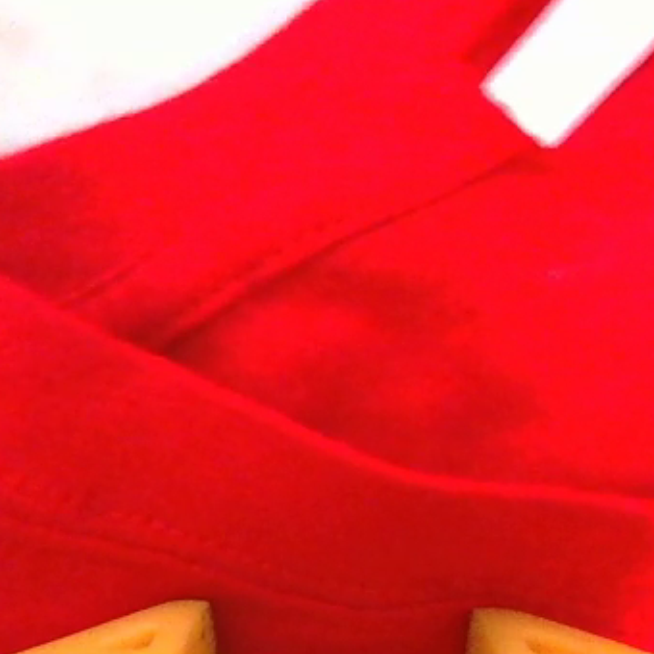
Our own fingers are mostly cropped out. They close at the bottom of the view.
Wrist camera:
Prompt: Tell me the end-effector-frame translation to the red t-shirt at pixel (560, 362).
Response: Right: 26 mm; up: 32 mm; forward: 13 mm.

